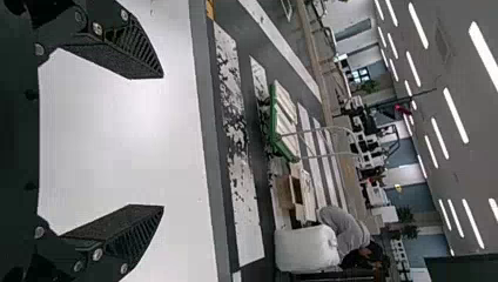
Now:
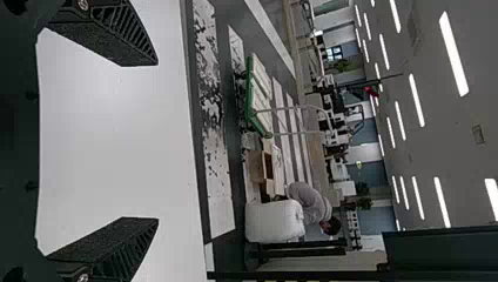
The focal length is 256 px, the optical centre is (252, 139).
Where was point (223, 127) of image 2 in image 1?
[249, 152]
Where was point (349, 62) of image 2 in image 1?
[377, 83]
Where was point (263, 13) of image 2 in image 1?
[284, 42]
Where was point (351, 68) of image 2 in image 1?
[380, 88]
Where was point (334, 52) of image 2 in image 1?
[360, 74]
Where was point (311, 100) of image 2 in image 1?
[340, 123]
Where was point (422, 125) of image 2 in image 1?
[465, 142]
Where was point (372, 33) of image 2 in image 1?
[399, 52]
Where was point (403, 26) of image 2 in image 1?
[430, 42]
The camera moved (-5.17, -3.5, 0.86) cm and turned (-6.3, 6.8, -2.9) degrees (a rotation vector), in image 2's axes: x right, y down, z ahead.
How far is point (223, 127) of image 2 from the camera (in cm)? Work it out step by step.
Same point in image 1: (249, 152)
Lens distortion: small
Corrected for the turn = (249, 152) rotated by (6.3, -6.8, 2.9) degrees = (218, 123)
Parallax in x = 218 - 223 = -5 px, too small to triangulate
Estimated depth ≈ 243.2 cm
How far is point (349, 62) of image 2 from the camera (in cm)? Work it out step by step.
Same point in image 1: (377, 83)
Lens distortion: small
Corrected for the turn = (377, 83) rotated by (6.3, -6.8, 2.9) degrees = (347, 62)
Parallax in x = 347 - 349 = -2 px, too small to triangulate
Estimated depth ≈ 1246.3 cm
